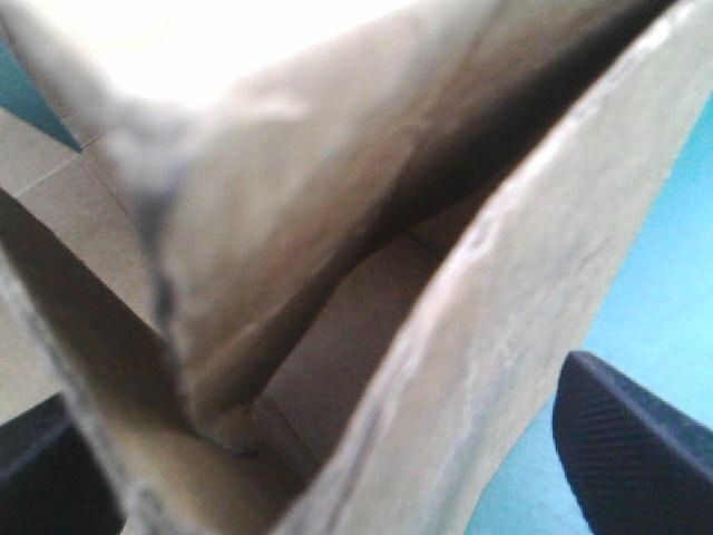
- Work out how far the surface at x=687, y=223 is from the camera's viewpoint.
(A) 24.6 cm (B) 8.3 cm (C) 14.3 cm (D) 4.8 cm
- (A) 24.6 cm
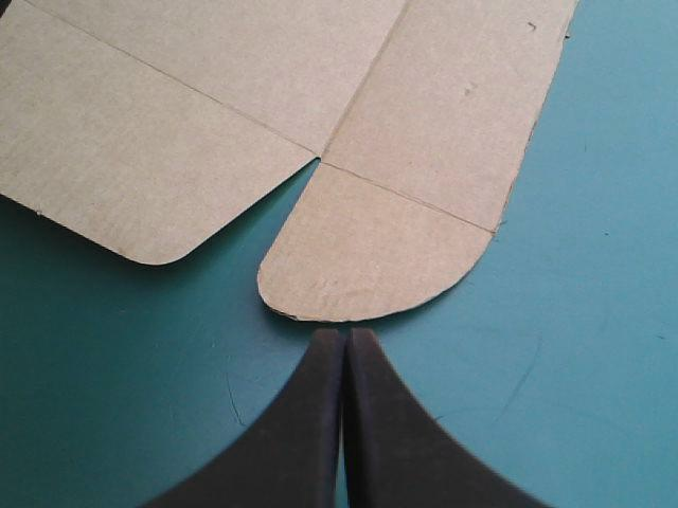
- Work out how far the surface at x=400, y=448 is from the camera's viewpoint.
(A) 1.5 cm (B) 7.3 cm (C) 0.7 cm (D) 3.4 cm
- (B) 7.3 cm
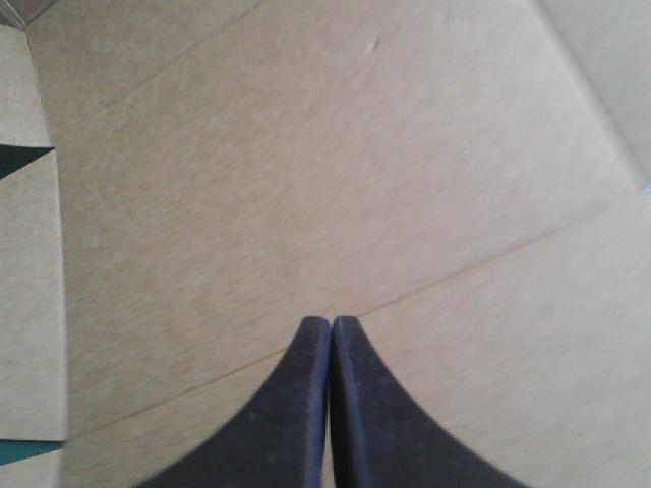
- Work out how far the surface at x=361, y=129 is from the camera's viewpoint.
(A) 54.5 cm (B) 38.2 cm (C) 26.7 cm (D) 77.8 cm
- (B) 38.2 cm
